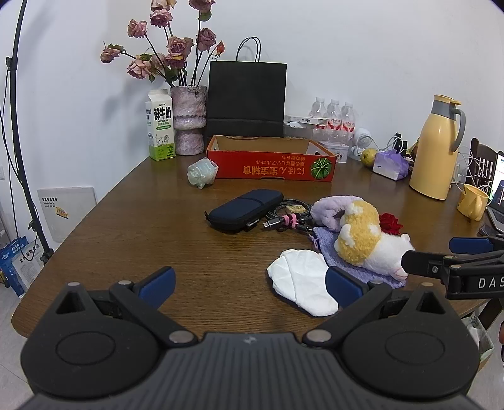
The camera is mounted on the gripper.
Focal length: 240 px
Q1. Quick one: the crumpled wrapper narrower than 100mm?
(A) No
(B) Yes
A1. B

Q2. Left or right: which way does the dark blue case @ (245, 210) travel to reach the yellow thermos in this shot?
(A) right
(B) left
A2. A

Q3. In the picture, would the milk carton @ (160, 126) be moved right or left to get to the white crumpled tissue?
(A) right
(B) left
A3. A

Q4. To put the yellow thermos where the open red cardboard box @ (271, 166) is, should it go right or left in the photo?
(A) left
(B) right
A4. A

